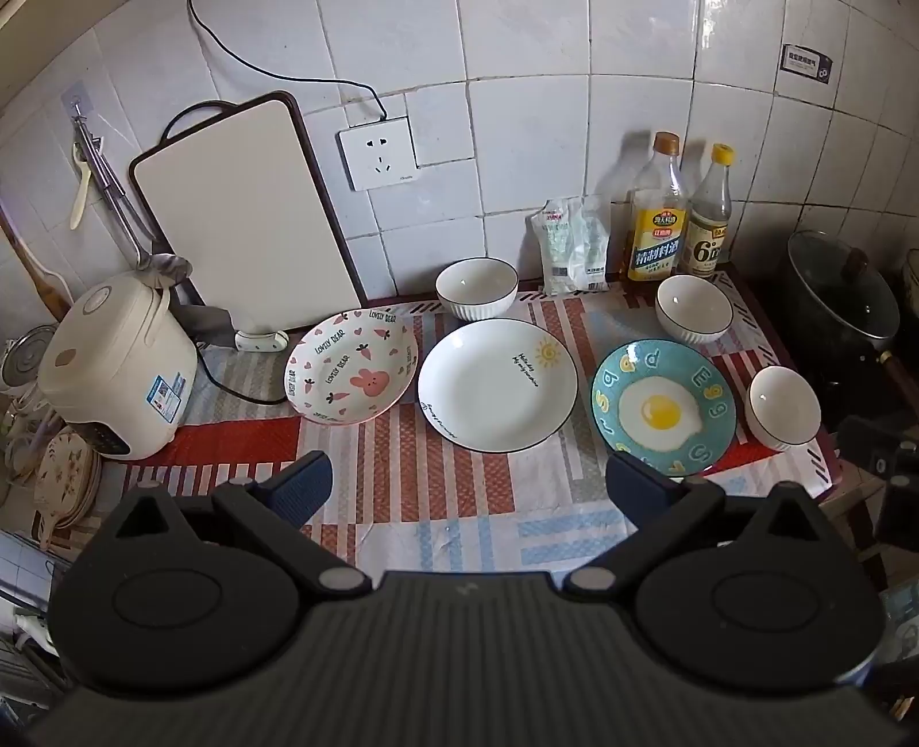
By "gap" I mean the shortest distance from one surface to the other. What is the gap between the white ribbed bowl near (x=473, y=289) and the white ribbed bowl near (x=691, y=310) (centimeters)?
20.4
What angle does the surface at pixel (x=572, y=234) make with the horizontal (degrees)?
57
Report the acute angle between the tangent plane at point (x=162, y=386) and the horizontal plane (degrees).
88
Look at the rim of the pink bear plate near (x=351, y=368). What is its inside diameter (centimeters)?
18.3
